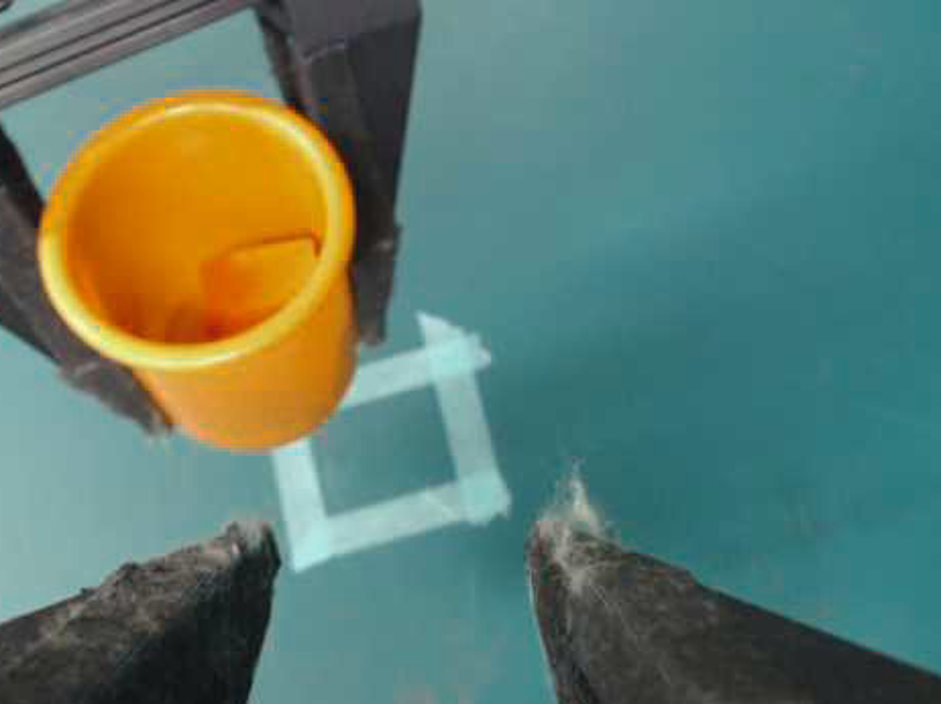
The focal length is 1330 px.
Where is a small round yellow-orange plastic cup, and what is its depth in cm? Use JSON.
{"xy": [196, 243], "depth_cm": 27.9}
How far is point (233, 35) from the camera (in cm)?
46.9
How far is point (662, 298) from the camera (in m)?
0.402
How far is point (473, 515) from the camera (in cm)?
39.0
